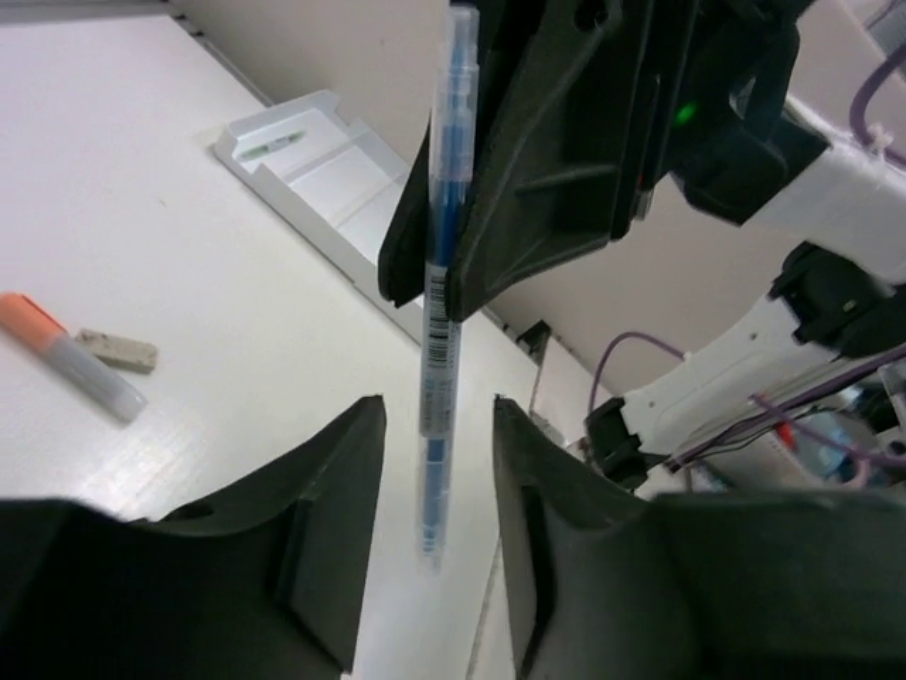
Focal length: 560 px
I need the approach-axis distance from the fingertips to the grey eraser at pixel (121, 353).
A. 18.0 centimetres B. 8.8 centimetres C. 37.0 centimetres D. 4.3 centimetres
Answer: A
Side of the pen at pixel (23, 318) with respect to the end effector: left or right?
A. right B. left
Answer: B
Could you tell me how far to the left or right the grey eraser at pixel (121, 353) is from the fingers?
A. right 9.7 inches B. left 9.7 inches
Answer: B
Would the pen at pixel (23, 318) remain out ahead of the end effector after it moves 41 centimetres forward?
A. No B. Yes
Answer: A
